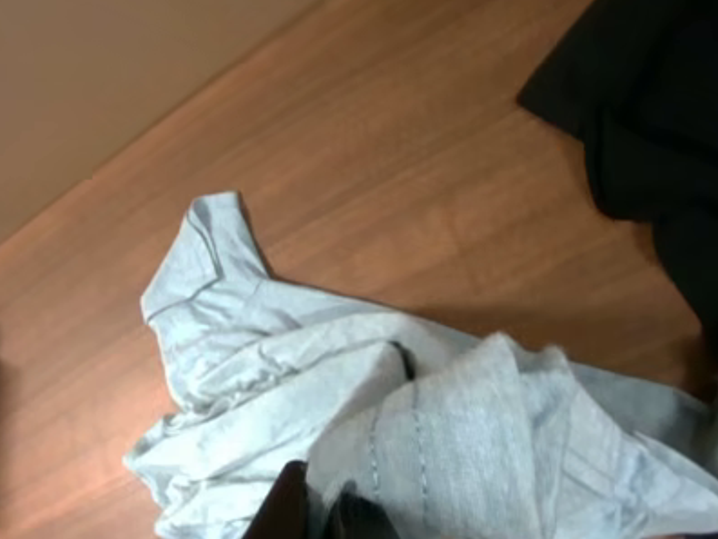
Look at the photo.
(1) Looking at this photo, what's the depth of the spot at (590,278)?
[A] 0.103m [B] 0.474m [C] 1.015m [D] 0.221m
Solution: B
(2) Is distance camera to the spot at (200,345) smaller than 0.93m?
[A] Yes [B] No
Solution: A
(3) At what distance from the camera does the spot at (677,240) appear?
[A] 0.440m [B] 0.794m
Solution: A
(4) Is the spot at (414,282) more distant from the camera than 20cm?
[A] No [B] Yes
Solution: B
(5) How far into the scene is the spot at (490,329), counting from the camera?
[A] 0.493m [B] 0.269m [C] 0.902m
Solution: A
